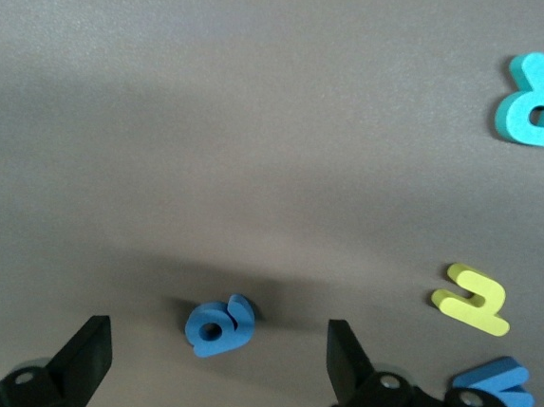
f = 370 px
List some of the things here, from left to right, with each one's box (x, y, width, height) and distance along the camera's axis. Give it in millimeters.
1. blue foam number: [185, 294, 70, 64]; 180 mm
2. blue foam number: [496, 52, 48, 94]; 143 mm

